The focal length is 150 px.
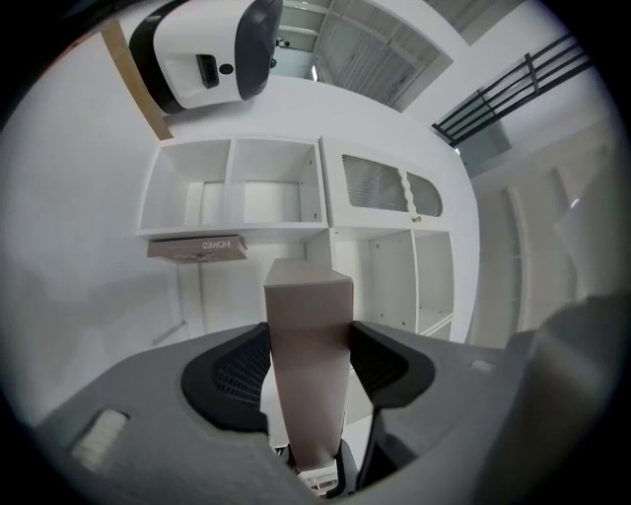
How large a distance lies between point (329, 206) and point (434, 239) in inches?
25.41

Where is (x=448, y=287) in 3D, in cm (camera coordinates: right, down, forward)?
(66.4, 17.9, 58.1)

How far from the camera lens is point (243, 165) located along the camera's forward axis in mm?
456

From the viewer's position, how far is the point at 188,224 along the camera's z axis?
483 millimetres

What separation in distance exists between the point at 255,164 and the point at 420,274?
0.964 meters

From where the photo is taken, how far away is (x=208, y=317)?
1.570ft

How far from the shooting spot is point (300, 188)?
606 millimetres

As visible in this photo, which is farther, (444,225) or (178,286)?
(444,225)

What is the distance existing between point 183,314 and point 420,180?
1109mm

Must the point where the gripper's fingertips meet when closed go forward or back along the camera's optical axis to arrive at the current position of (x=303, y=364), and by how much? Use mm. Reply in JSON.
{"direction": "back", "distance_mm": 20}

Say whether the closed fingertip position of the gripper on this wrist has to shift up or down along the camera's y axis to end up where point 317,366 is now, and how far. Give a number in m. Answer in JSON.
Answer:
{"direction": "down", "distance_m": 0.029}

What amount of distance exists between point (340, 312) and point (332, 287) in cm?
1.8

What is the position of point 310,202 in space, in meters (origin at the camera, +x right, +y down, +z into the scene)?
(-0.013, -0.163, 0.482)

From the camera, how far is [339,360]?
3.66 inches

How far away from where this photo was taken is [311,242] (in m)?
0.549

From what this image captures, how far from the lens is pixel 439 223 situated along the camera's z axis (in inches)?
20.90

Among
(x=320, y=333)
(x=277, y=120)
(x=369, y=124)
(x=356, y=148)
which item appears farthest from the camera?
(x=369, y=124)

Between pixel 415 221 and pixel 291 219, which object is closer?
pixel 415 221

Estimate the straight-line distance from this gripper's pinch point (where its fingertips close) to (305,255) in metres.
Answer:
0.510

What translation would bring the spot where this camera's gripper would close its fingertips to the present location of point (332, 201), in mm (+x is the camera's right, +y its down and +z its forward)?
(41, -185, 269)

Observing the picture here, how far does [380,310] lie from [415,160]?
122.5 centimetres

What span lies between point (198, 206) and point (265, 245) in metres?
0.325

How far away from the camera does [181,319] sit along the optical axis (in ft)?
1.382

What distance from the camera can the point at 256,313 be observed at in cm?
53.8

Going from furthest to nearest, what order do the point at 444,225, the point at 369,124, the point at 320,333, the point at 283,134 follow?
the point at 369,124 > the point at 444,225 > the point at 283,134 > the point at 320,333

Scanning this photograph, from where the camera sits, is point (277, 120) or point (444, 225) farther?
point (277, 120)

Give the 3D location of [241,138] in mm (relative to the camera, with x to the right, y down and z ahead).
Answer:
(-208, -322, 340)
